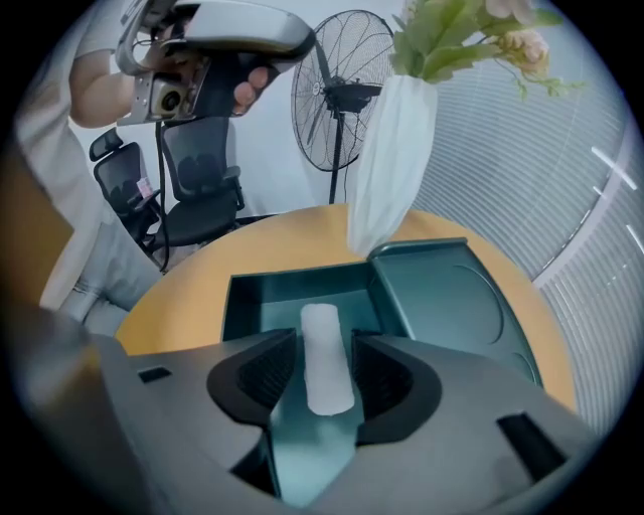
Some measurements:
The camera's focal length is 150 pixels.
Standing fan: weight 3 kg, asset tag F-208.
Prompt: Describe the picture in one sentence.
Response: A gripper holds a small white cylindrical object over an open teal box on a round wooden-coloured table, with a white vase of flowers, a fan, office chairs and a person holding a device behind.

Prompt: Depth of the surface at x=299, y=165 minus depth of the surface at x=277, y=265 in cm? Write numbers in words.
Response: Ninety-seven centimetres

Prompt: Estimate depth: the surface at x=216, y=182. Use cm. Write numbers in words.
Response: Eighty-eight centimetres

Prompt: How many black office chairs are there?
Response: There are two black office chairs.

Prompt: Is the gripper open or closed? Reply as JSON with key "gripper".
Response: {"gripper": "closed"}

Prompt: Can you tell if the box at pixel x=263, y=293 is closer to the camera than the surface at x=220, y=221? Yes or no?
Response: Yes

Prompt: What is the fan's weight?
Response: 3 kg

